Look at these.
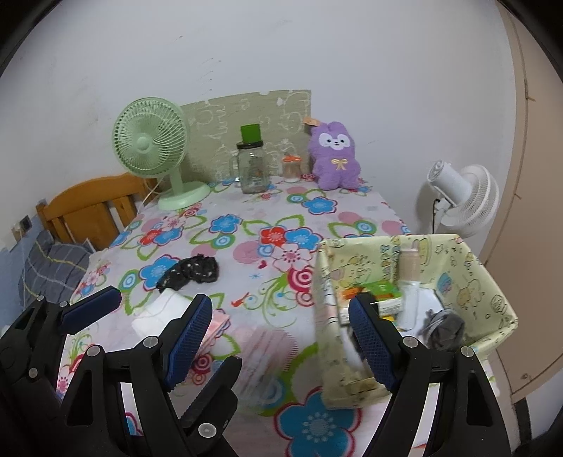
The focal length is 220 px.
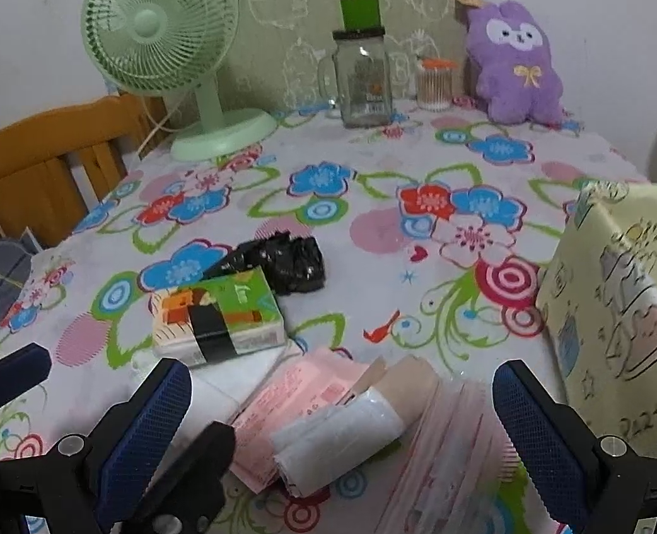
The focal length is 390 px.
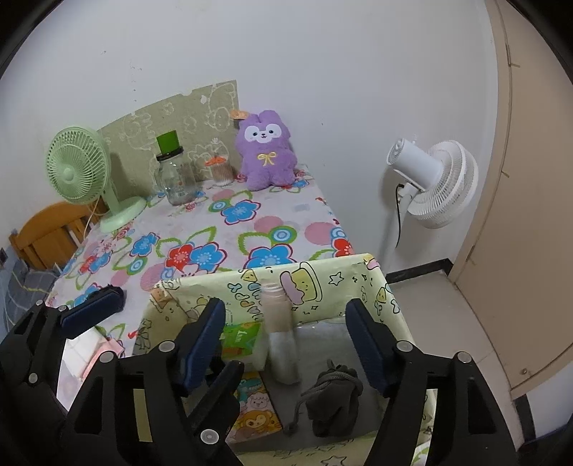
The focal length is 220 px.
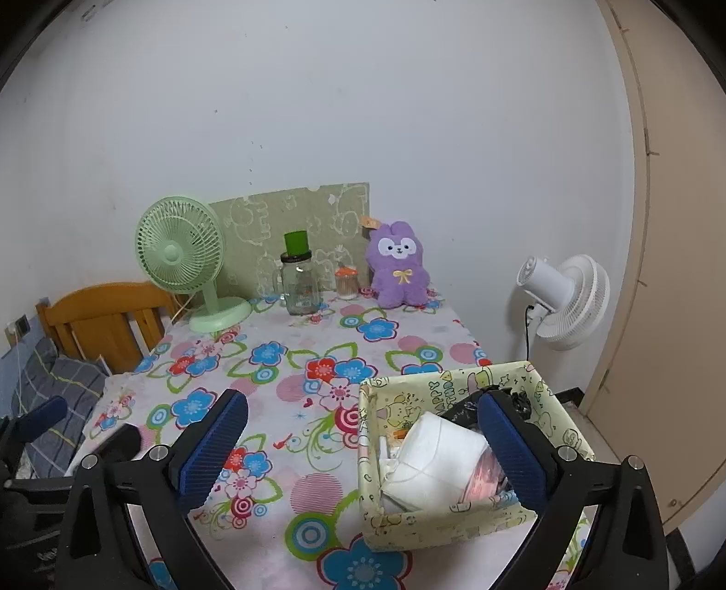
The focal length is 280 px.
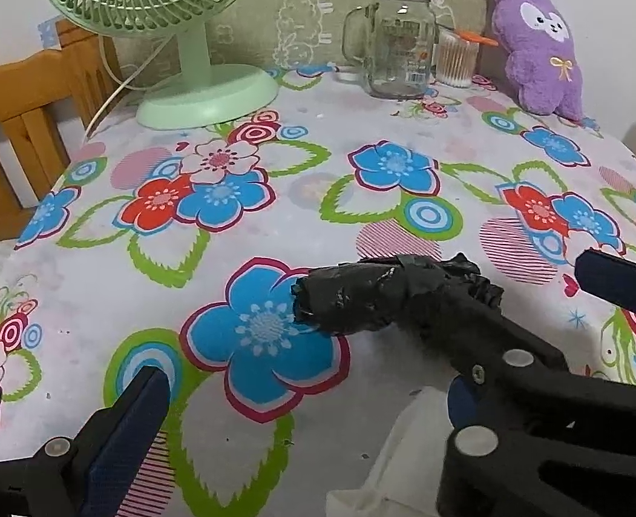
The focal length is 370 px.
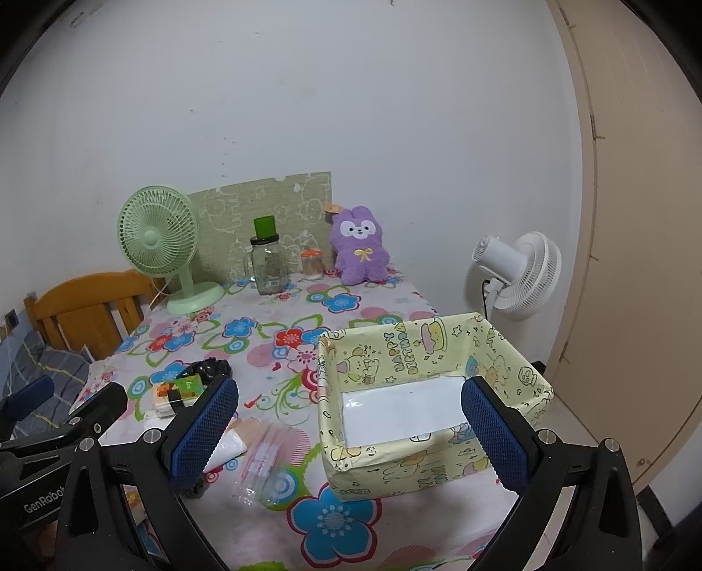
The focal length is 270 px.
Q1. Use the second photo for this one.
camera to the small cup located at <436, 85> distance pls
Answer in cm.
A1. The camera is separated from the small cup located at <436, 85> by 52.2 centimeters.

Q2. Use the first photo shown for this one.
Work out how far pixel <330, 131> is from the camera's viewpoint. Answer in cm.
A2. Seen from the camera, pixel <330, 131> lies at a depth of 56.6 centimeters.

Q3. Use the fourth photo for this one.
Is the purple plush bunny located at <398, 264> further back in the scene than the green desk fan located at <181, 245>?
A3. Yes

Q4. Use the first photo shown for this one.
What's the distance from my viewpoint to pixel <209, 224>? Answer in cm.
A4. In camera coordinates, pixel <209, 224> has a depth of 46.7 centimeters.

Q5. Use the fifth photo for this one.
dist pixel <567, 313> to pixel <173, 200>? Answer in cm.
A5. A straight line from pixel <567, 313> to pixel <173, 200> would be 28.4 centimeters long.

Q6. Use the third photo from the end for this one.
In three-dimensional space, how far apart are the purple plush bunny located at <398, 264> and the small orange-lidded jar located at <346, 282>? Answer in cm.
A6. The actual distance between the purple plush bunny located at <398, 264> and the small orange-lidded jar located at <346, 282> is close to 13.5 centimeters.

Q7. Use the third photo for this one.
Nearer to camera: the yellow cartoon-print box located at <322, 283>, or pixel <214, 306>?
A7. Checking the yellow cartoon-print box located at <322, 283> against pixel <214, 306>, the one with less depth is pixel <214, 306>.

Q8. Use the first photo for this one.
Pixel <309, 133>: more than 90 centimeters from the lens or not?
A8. No

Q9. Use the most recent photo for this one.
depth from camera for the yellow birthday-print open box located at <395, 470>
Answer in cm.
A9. Looking through the camera, the yellow birthday-print open box located at <395, 470> is about 16.9 centimeters away.

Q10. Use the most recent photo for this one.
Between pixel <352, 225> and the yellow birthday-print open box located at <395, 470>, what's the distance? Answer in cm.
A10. distance from pixel <352, 225> to the yellow birthday-print open box located at <395, 470> is roughly 59.9 centimeters

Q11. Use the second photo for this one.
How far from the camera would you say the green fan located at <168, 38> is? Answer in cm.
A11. The green fan located at <168, 38> is at a depth of 37.3 centimeters.

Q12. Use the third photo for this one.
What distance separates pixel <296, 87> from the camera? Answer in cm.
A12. Seen from the camera, pixel <296, 87> lies at a depth of 49.0 centimeters.

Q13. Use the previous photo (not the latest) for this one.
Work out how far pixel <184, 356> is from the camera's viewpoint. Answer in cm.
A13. Relative to the camera, pixel <184, 356> sits at a depth of 17.5 centimeters.

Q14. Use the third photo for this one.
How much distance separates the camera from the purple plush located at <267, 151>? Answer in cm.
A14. The depth at the purple plush located at <267, 151> is 48.2 centimeters.

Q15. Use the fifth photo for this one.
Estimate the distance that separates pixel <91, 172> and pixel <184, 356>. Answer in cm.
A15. The estimated distance from pixel <184, 356> to pixel <91, 172> is 23.6 centimeters.

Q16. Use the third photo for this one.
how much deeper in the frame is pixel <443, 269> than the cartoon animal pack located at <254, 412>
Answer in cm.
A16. The range offset of pixel <443, 269> beyond the cartoon animal pack located at <254, 412> is 97.5 centimeters.

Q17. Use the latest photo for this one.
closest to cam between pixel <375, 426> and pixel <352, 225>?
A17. Of pixel <375, 426> and pixel <352, 225>, the one in front from the camera's view is pixel <375, 426>.

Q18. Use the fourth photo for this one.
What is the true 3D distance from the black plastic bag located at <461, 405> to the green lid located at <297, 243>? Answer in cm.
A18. Between the black plastic bag located at <461, 405> and the green lid located at <297, 243>, the distance is 47.0 centimeters.

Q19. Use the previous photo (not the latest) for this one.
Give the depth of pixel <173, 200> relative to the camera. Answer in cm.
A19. Looking through the camera, pixel <173, 200> is about 26.6 centimeters away.

